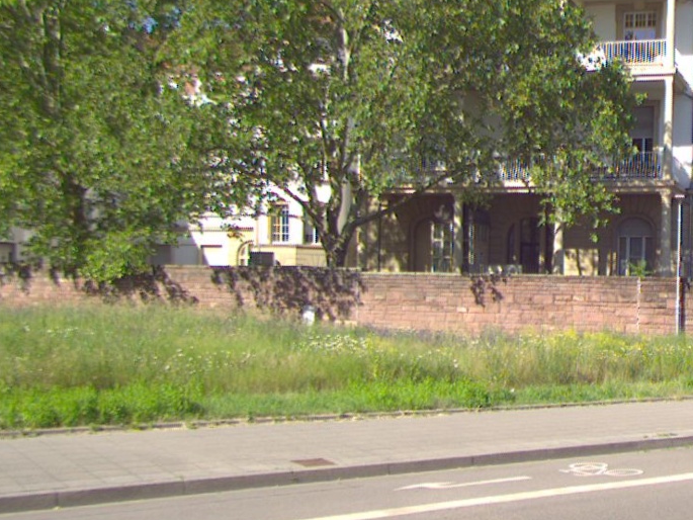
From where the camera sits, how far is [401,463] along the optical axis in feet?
33.0

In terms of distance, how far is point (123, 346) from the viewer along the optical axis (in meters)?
14.5

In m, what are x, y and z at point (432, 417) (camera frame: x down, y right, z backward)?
(1.96, 1.12, -12.99)

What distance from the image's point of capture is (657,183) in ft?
126

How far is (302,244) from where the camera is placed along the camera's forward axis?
234 ft

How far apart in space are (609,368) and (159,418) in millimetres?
8719

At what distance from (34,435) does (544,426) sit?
18.6 ft

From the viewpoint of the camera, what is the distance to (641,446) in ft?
37.8

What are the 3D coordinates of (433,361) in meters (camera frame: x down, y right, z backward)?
(1.53, 1.38, -15.82)

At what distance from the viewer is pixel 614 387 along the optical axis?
51.6 ft

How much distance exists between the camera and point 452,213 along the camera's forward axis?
141ft

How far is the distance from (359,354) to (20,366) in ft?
15.2

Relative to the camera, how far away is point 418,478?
9.53 meters

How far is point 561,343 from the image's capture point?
17.9m

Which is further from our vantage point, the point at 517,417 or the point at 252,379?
the point at 252,379

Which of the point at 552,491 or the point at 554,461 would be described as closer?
the point at 552,491

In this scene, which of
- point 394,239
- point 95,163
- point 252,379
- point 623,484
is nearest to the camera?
point 623,484

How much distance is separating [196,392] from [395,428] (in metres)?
2.71

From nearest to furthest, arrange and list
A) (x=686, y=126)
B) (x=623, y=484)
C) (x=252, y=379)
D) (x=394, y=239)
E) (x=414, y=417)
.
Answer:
1. (x=623, y=484)
2. (x=414, y=417)
3. (x=252, y=379)
4. (x=686, y=126)
5. (x=394, y=239)

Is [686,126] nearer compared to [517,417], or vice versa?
[517,417]

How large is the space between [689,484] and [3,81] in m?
33.0

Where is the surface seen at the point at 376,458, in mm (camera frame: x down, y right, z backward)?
(1898, 312, -10068)

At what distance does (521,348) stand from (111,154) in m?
17.1
